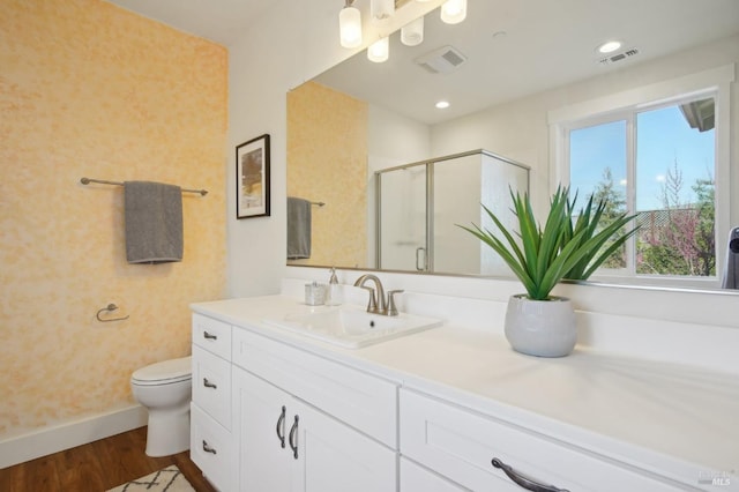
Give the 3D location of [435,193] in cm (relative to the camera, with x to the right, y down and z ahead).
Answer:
(25, -20, 136)

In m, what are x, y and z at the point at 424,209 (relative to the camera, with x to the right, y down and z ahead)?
(0.22, -0.14, 1.41)

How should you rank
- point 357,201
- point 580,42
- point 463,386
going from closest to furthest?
point 463,386 < point 580,42 < point 357,201

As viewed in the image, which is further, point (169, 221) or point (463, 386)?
point (169, 221)

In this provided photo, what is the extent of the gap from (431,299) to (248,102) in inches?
73.4

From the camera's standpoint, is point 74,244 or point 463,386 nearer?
point 463,386

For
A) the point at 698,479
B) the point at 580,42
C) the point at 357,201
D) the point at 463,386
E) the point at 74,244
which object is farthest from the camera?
the point at 74,244

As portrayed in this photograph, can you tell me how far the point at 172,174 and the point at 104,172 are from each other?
0.37 meters

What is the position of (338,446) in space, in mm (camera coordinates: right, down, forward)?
(-79, 517, 918)

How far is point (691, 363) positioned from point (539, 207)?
1.67 feet

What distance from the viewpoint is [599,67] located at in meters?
0.97

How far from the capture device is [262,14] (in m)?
2.19

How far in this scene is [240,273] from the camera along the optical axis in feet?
8.05

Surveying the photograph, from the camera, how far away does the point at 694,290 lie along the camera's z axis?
838mm

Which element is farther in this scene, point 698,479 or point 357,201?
point 357,201

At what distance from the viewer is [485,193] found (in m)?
1.20

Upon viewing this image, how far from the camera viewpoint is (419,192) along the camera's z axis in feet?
4.64

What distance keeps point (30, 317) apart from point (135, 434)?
867mm

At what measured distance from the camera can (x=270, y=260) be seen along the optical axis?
2.18 metres

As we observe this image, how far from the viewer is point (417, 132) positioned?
4.60ft

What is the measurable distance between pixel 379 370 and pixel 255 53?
2254mm

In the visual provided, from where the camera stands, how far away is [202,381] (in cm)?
159

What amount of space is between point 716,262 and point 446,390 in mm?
711
